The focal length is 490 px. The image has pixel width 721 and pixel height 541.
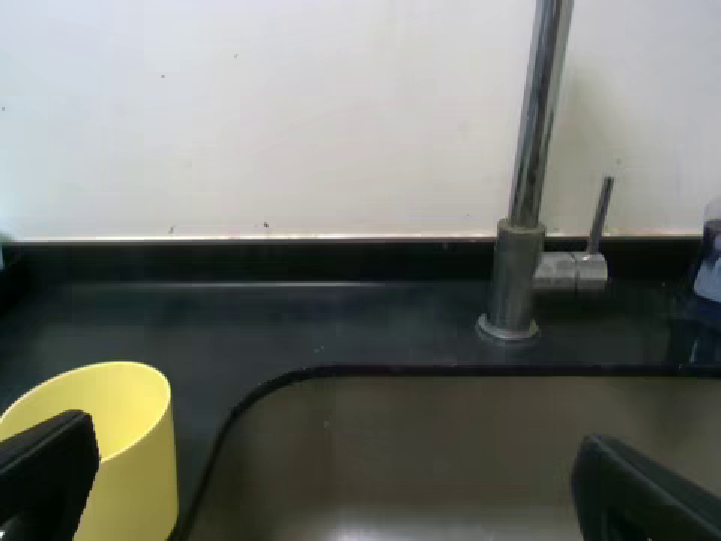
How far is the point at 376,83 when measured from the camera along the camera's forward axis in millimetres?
431

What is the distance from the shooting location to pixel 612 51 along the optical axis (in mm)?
433

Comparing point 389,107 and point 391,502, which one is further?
point 389,107

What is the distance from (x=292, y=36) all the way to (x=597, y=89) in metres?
0.271

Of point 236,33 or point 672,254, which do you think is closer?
point 236,33

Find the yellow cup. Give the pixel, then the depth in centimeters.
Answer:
(135, 478), 20.7 centimeters

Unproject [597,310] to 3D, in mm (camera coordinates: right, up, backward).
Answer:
(214, -36, -457)

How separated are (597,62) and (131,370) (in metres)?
0.440

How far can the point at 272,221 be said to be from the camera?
0.488m

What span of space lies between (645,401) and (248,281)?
357mm

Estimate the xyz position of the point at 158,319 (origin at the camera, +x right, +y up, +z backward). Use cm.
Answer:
(-18.6, -4.5, -44.2)

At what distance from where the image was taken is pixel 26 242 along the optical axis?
49.1cm

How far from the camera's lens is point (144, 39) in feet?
1.357

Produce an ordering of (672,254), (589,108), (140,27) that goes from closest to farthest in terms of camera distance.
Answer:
(140,27), (589,108), (672,254)

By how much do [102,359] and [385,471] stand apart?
24.8 centimetres

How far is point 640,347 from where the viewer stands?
1.327ft

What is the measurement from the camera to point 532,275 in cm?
38.9

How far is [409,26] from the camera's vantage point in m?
0.412
